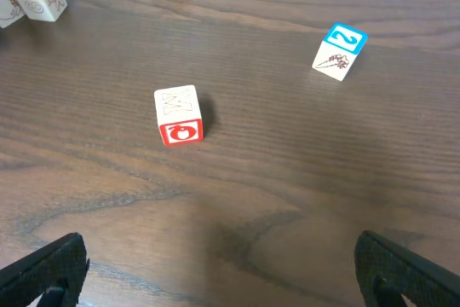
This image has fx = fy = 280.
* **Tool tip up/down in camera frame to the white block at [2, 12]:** Up
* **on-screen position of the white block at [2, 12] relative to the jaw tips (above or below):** Above
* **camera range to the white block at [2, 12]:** 0.273 metres
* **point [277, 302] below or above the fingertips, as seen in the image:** Below
